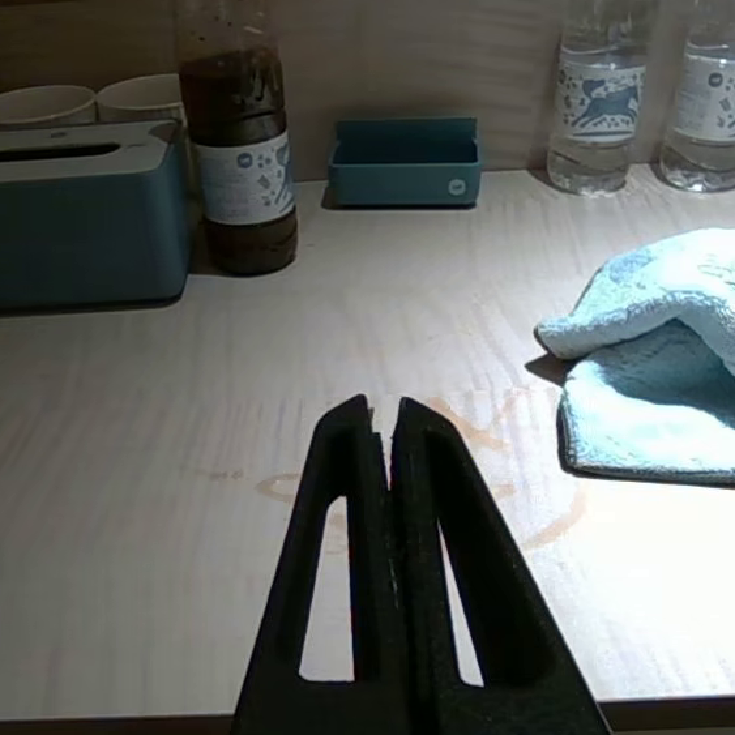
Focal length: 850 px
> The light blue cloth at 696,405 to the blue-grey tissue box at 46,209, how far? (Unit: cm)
38.5 centimetres
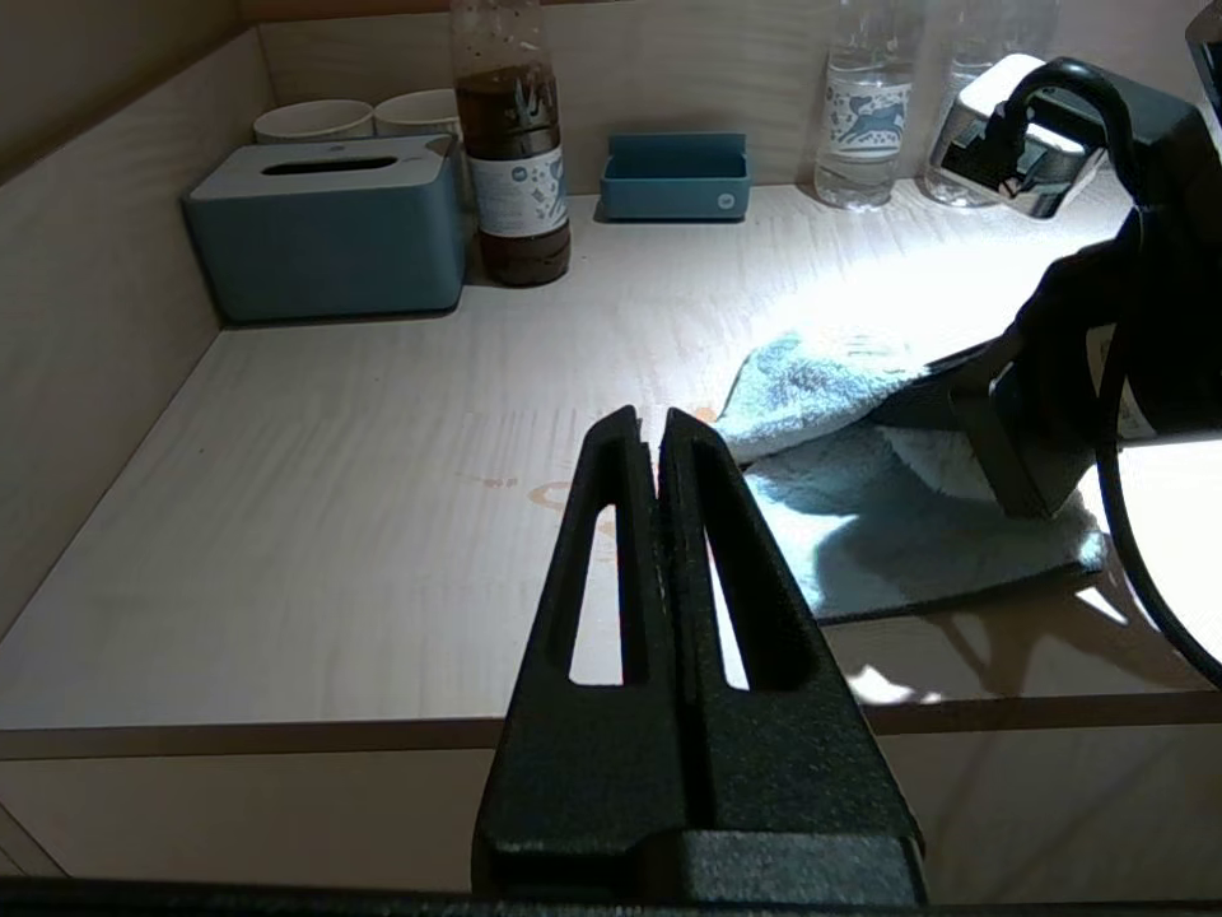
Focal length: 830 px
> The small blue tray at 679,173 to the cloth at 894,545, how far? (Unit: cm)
41.5 centimetres
